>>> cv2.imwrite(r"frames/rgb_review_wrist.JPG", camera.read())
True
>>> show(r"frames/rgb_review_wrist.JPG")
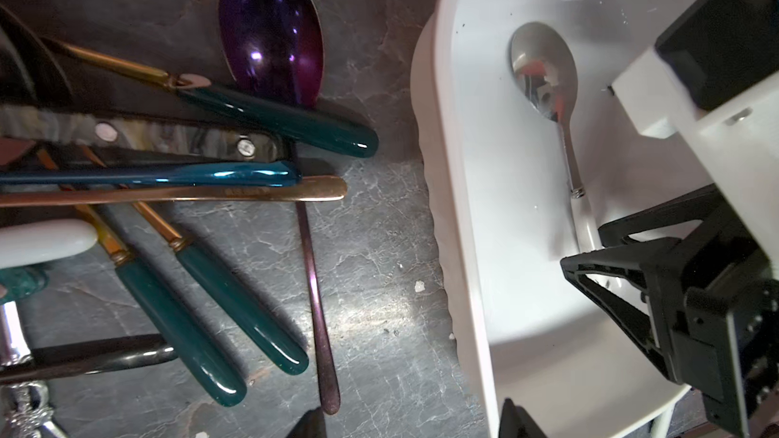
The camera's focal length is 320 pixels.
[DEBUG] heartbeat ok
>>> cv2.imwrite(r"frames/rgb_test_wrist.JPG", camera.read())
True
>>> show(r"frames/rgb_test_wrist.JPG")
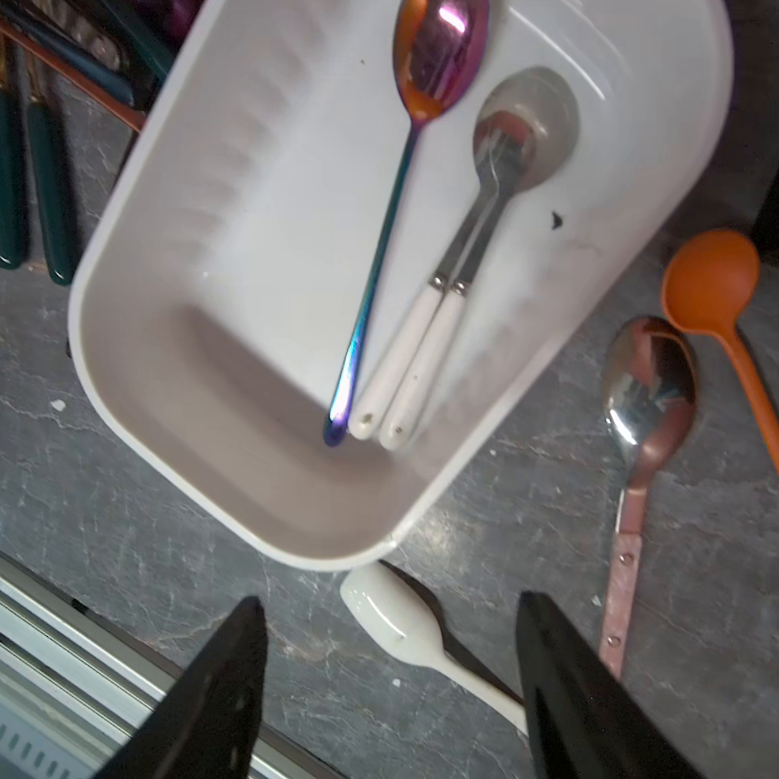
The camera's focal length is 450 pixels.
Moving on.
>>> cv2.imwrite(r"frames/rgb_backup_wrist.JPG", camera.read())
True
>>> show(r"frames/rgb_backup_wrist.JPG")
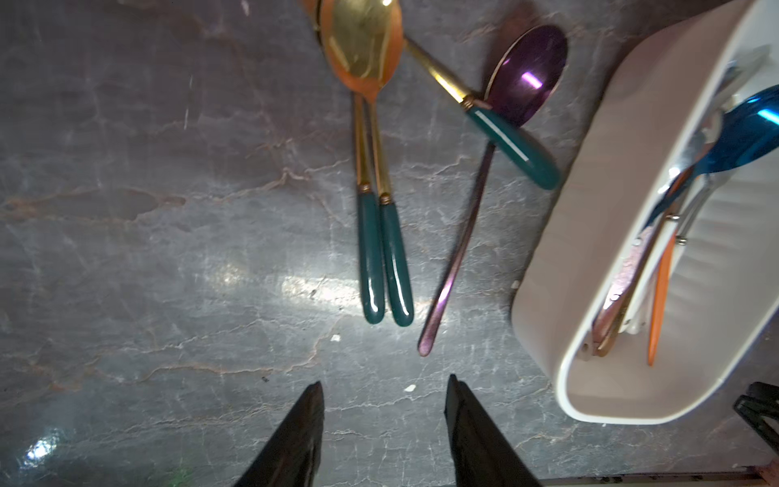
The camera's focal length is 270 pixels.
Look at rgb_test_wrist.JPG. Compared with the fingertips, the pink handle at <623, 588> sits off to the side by 117 millimeters right.
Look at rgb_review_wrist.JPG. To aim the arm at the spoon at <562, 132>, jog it 90 millimeters right and 56 millimeters up.
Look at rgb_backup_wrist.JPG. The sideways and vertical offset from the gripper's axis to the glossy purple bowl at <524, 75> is 74 millimeters right and 96 millimeters up.
